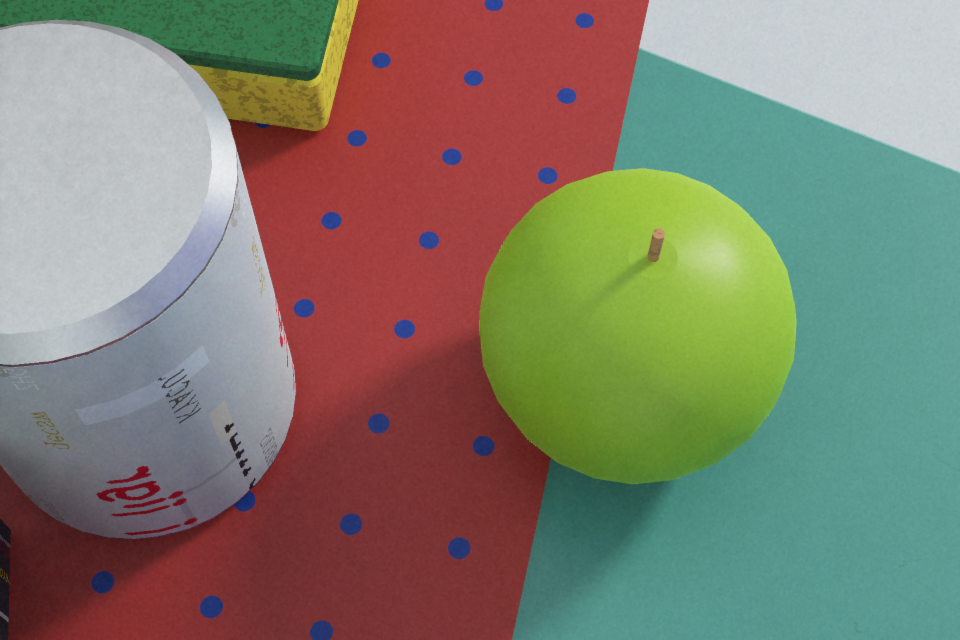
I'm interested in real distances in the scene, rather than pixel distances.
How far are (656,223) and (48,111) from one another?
0.414 feet

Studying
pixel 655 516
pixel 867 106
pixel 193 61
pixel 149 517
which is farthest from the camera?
pixel 867 106

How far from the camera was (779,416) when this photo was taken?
0.358m

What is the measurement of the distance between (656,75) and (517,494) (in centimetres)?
13.2

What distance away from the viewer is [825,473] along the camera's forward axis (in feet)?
1.154

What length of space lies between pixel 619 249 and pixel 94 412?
11.3 cm

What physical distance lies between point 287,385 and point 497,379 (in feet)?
0.177

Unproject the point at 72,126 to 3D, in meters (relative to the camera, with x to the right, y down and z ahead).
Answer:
(-0.075, -0.036, 0.263)

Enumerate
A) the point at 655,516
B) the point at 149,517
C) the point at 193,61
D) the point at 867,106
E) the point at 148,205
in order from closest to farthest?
1. the point at 148,205
2. the point at 149,517
3. the point at 655,516
4. the point at 193,61
5. the point at 867,106

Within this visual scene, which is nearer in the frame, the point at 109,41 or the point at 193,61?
the point at 109,41

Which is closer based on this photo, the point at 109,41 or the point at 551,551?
the point at 109,41

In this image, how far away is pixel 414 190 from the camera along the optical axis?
1.265ft

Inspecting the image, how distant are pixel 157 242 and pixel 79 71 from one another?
0.041m

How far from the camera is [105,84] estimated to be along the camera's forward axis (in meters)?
0.267

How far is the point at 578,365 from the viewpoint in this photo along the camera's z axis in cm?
30.0

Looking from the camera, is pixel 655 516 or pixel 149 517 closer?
pixel 149 517

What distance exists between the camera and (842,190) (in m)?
0.388

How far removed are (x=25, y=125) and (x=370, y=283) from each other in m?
0.126

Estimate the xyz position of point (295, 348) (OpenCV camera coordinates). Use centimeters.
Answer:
(-4.7, 0.7, 36.5)

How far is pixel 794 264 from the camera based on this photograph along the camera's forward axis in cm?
37.7

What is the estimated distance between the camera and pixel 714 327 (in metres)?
0.298

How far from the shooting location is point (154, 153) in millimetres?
261

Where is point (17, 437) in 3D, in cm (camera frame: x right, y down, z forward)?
(-9.1, 2.3, 28.1)
